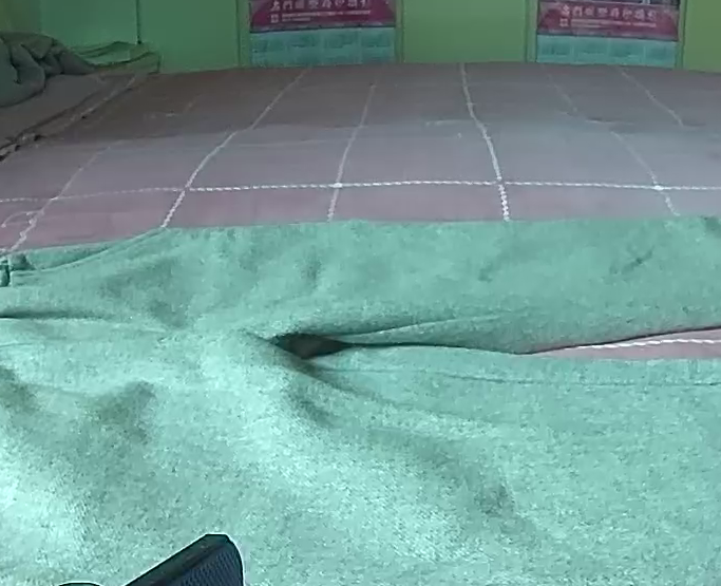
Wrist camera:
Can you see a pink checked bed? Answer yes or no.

yes

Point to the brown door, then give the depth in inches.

I don't see any brown door in this image.

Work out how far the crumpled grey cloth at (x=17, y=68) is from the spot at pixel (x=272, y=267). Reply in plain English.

From the crumpled grey cloth at (x=17, y=68) to the spot at pixel (x=272, y=267) it is 43.7 inches.

